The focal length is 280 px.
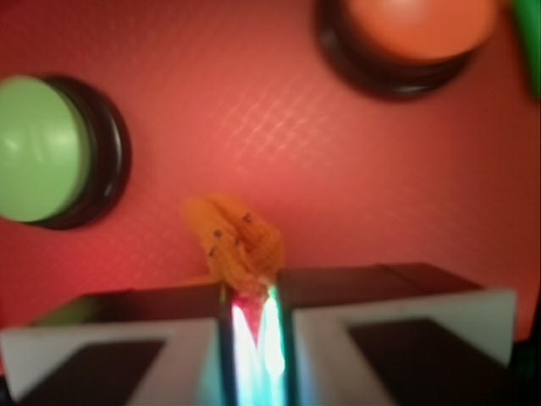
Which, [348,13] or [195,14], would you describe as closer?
[348,13]

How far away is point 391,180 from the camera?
0.499ft

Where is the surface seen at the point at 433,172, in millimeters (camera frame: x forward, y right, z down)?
(151, 97, -19)

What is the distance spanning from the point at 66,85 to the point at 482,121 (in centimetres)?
22.4

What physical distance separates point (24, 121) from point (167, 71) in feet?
0.247

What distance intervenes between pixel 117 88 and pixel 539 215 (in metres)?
0.260

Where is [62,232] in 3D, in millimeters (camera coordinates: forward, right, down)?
(164, -119, 15)

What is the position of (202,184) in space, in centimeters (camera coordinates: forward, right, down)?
(15.7, -3.1, -1.3)

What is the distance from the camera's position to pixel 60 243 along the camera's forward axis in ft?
0.540

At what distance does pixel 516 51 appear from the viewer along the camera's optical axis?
14.0 cm

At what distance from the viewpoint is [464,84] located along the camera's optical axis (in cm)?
14.4

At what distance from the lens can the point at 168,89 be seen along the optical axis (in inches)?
5.96

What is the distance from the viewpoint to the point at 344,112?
149 millimetres

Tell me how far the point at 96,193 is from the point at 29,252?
0.073 m

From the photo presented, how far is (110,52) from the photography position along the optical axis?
150 millimetres

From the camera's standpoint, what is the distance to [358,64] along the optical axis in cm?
13.0

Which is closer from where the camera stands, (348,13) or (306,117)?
(348,13)

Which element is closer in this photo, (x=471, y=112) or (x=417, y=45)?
(x=417, y=45)

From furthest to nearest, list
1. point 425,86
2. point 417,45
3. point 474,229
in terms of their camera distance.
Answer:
point 474,229 > point 425,86 > point 417,45

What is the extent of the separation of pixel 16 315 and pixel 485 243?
0.301 meters

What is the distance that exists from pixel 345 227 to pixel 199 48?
0.127 m

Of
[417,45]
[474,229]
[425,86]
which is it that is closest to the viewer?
[417,45]

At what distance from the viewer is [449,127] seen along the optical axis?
0.483 feet
